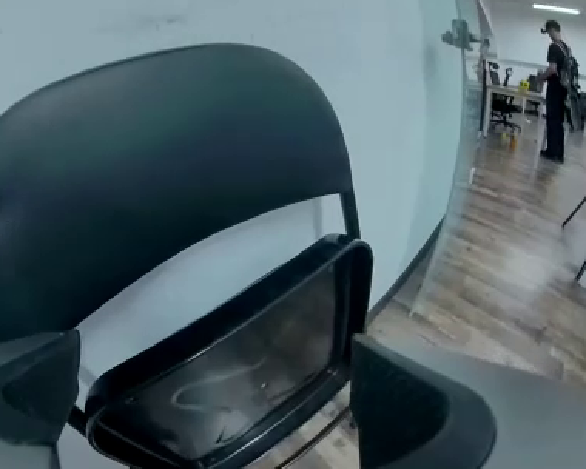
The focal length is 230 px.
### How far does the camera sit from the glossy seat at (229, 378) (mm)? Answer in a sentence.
The distance from the camera to the glossy seat at (229, 378) is 268 millimeters.

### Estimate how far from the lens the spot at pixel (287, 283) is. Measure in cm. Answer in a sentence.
Relative to the camera, the spot at pixel (287, 283) sits at a depth of 24.5 centimeters.

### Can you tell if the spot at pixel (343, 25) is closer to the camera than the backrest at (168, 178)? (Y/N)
N

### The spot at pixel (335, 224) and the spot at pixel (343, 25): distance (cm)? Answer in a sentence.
In the real scene, the spot at pixel (335, 224) and the spot at pixel (343, 25) are separated by 35.5 centimeters, point to point.

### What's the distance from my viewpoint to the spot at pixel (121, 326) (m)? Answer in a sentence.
The distance between the lens and the spot at pixel (121, 326) is 0.219 meters.

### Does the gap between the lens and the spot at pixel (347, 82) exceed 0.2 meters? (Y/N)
Y

